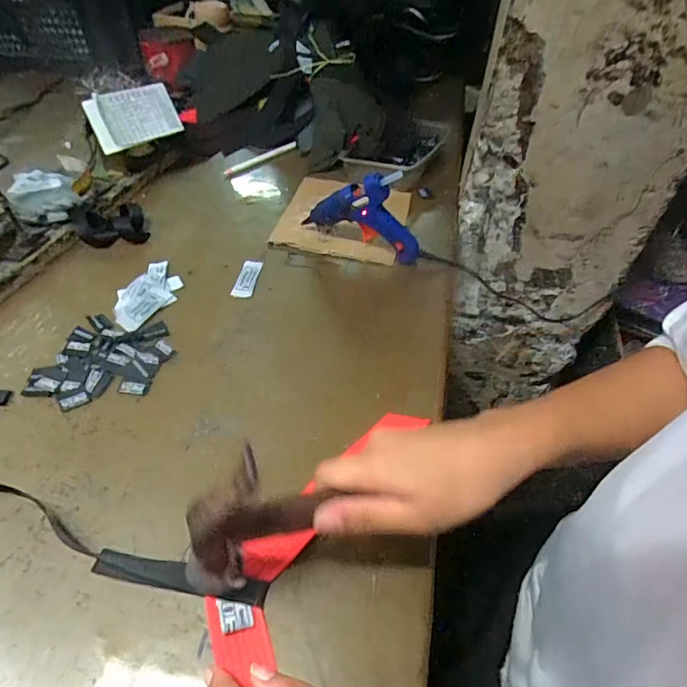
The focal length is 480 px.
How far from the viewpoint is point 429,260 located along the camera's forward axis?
0.553 metres

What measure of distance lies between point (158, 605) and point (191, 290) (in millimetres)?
317

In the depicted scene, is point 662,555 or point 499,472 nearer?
point 662,555

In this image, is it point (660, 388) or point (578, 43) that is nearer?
point (660, 388)

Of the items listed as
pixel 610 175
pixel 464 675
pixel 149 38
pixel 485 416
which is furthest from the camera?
pixel 149 38

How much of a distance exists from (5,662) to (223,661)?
12.8 centimetres

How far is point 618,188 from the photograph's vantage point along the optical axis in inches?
19.98

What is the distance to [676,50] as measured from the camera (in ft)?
1.352

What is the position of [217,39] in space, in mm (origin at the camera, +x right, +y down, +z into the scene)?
(-221, -534, 840)

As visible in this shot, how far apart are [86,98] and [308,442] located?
1.706ft

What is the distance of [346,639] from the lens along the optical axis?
0.972 ft

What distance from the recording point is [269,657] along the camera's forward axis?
0.285 meters

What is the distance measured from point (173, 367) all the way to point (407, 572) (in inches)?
10.47

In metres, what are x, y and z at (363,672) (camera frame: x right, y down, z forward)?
(0.012, 0.196, 0.285)

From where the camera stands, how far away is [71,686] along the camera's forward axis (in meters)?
0.275

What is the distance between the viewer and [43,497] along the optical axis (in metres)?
0.349

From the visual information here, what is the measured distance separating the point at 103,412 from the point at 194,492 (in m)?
0.114

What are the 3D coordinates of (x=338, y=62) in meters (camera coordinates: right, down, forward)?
(-0.007, -0.436, 0.743)

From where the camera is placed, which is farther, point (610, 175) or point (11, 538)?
point (610, 175)

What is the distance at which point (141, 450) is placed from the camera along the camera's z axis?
1.242 ft

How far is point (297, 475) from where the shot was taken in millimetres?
368

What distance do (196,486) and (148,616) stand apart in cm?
8.8

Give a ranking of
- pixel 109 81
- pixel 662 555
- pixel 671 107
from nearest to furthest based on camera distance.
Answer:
pixel 662 555 < pixel 671 107 < pixel 109 81
